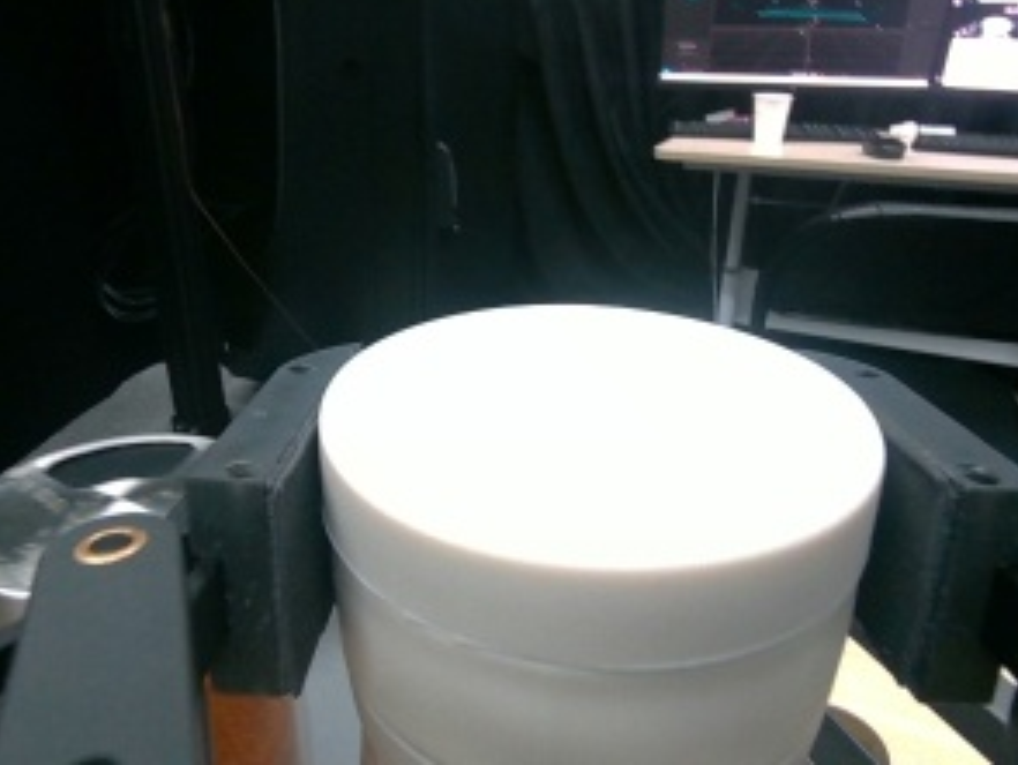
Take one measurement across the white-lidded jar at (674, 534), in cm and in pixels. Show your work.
Actual span ≈ 5.1 cm
Opposite edges: (330, 534), (870, 534)
Span in the image = 870 - 330 = 540 px
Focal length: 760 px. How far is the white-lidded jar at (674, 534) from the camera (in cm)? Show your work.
Depth = focal length · actual span / span in the image = 760 · 5.1 / 540 = 7.2 cm
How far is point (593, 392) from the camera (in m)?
0.08
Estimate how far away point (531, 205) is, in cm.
234.9
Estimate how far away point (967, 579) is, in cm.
7.5
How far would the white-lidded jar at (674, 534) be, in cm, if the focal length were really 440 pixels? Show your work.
Depth = focal length · actual span / span in the image = 440 · 5.1 / 540 = 4.2 cm
